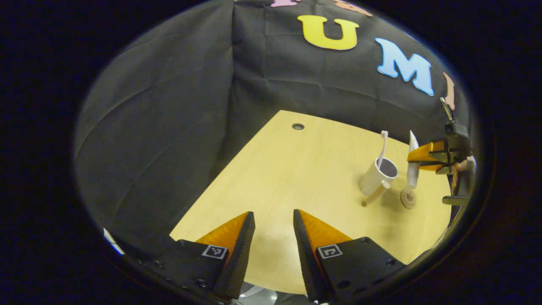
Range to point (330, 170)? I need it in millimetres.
436 millimetres
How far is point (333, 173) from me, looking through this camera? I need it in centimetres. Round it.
43 centimetres
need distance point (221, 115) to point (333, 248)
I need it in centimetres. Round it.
100 centimetres
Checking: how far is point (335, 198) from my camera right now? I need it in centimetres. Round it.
35 centimetres
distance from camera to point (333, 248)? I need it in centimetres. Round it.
6 centimetres
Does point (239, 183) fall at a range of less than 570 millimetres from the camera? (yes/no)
yes
